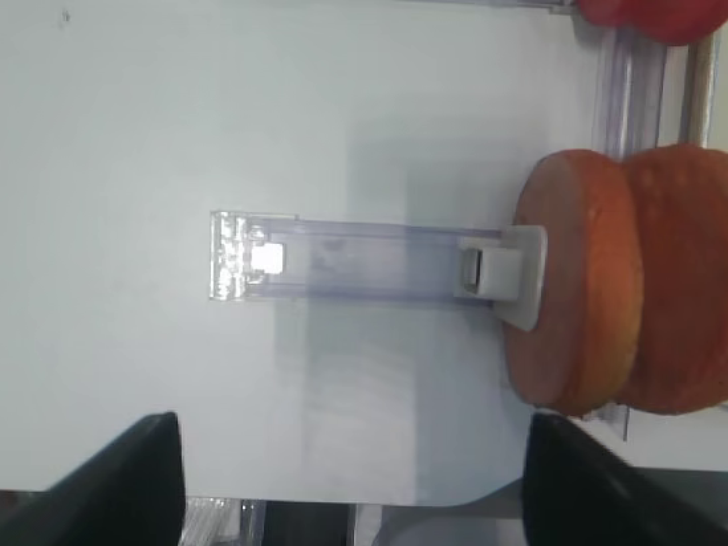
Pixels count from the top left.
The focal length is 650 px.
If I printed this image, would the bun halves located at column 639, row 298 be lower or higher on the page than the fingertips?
higher
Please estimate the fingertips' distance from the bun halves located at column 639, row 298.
around 11.4 centimetres
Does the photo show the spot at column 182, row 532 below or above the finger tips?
below
